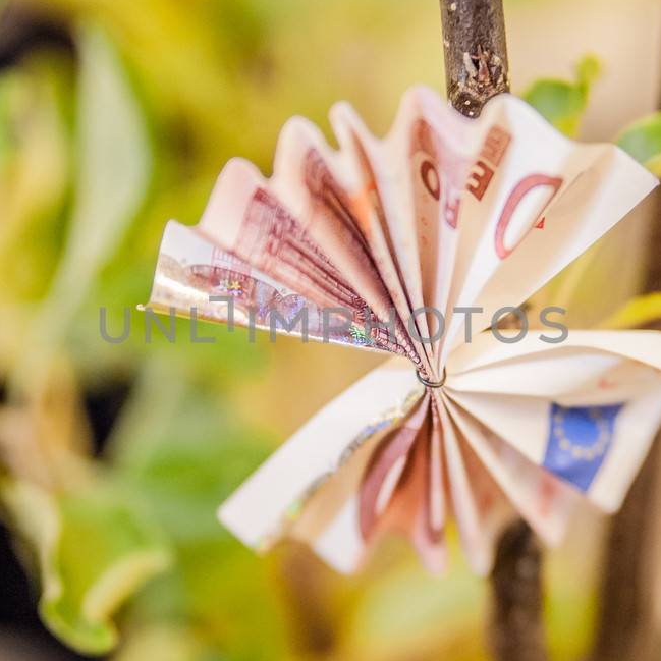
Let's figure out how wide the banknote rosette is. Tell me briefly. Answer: About 0.073 m, judging by the image.
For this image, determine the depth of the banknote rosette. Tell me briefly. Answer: Depth: 0.174 m.
